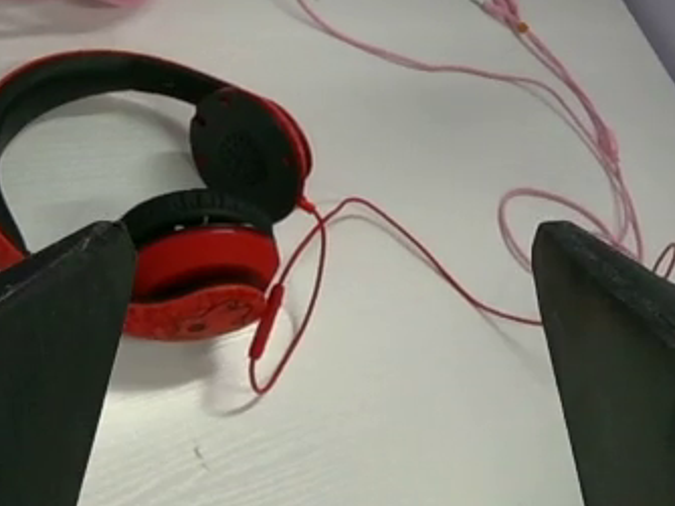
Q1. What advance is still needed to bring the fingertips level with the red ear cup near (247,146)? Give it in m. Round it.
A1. about 0.21 meters

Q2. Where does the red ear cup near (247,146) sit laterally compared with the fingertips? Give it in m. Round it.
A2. 0.06 meters to the left

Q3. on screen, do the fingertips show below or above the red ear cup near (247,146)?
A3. below

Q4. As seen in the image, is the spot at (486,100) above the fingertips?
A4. yes

